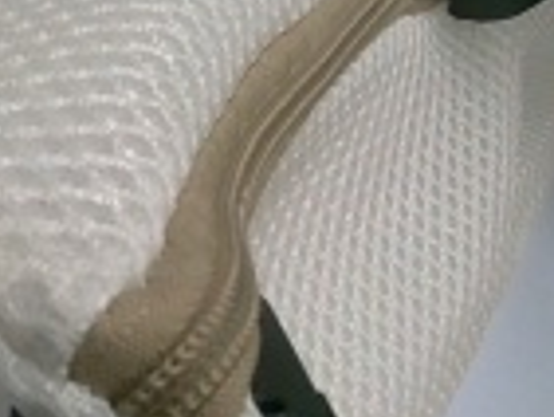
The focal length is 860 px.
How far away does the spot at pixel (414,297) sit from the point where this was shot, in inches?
6
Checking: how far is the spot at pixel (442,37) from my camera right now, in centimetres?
19
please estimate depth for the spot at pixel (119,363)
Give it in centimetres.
7
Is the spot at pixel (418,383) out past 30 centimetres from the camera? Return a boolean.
False
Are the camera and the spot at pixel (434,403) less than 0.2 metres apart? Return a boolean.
True
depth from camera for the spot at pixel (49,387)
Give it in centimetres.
7
